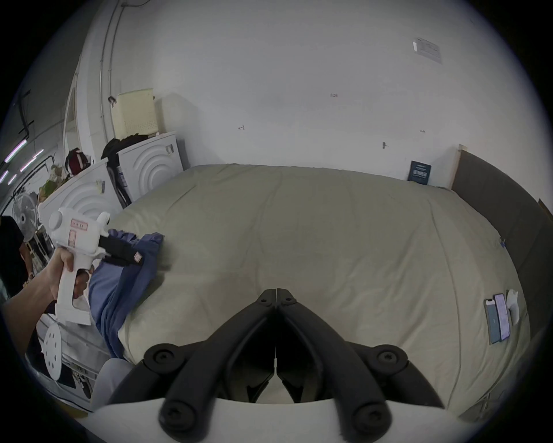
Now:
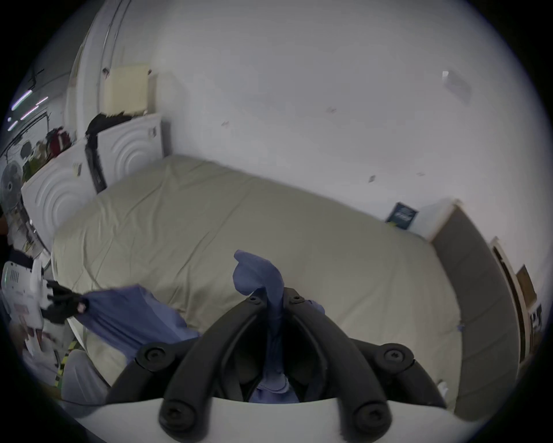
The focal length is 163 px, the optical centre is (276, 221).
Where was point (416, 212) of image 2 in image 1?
[429, 166]
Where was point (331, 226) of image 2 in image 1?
[365, 186]
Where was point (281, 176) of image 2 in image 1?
[304, 162]
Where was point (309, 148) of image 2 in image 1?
[323, 131]
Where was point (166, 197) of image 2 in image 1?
[204, 191]
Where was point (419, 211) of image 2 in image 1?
[431, 165]
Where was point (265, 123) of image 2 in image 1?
[279, 117]
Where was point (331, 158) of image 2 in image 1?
[345, 135]
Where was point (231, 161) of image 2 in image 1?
[253, 159]
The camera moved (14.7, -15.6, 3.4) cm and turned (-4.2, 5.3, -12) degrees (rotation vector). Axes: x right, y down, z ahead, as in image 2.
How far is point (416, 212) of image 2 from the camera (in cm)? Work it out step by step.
In image 1: (429, 166)
Lens distortion: too large to triangulate
Depth ~ 79.0 cm
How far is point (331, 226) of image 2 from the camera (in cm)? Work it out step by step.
In image 1: (365, 186)
Lens distortion: too large to triangulate
Depth ~ 68.8 cm
